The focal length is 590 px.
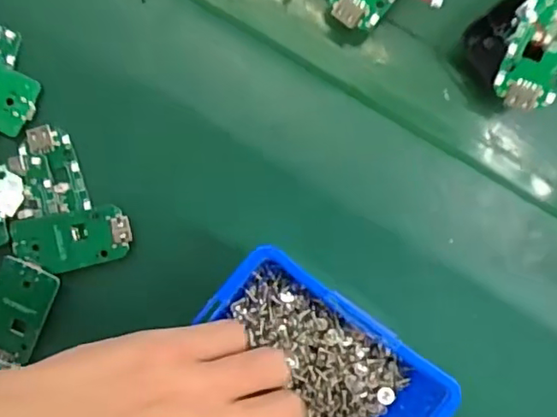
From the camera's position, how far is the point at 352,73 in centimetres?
32.2

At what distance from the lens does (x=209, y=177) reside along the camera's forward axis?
12.33 inches

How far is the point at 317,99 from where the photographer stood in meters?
0.32

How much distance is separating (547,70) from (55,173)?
255mm

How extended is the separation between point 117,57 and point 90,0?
0.115ft

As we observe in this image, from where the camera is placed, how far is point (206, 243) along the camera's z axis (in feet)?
1.02

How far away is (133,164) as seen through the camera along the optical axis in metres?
0.31

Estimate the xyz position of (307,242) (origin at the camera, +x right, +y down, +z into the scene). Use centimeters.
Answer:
(1.5, 1.8, 30.8)

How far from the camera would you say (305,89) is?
0.32m

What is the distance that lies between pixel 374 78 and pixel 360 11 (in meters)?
0.04

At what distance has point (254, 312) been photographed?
288mm

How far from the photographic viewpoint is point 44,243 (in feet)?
1.01

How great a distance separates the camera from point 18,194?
31.0 centimetres

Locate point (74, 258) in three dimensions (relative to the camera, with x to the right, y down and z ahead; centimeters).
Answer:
(-10.8, 2.7, 30.9)

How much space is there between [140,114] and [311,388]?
17.0 cm

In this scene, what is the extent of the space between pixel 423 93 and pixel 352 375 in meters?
0.15

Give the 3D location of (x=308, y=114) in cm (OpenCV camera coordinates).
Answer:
(1.6, -5.0, 31.8)

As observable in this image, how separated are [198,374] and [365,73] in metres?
0.18
